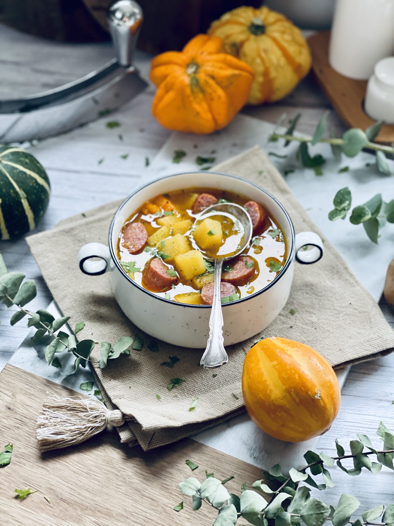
In this image, the depth of the silver ladle is roughly 578 mm.
Seen from the camera, the eucalyptus sprig near <336, 143> lies at a depth of 805 mm.
The camera sees the tassel on napkin at a depth of 583 mm.
